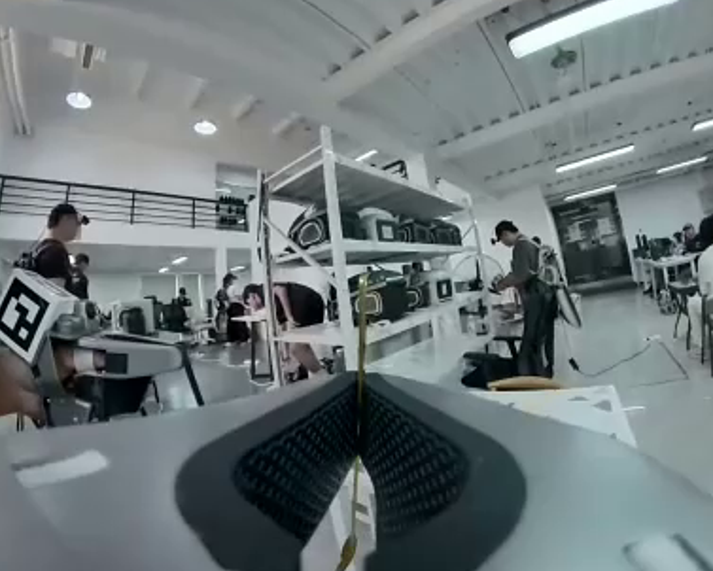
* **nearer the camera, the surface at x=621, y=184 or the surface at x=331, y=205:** The surface at x=331, y=205.
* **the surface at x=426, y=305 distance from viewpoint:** 1.91 meters.
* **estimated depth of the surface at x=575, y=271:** 4.55 meters.
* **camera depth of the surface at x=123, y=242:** 5.49 meters.
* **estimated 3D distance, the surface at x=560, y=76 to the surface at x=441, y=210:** 1.77 meters.
